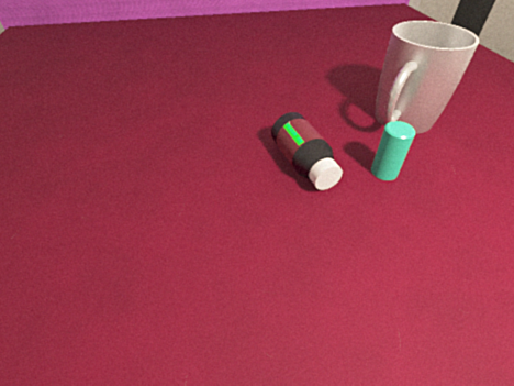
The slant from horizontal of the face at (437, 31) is 90 deg.
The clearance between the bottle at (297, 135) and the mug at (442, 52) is 0.078 m.
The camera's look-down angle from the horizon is 47 deg.
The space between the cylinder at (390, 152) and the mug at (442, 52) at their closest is 0.029 m.
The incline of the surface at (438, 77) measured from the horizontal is 89 deg.
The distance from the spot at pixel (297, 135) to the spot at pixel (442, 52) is 0.172 m.
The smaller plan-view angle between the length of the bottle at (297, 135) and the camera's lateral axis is 68 deg.
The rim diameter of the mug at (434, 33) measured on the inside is 0.085 m.
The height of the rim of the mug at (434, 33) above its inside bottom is 0.107 m.
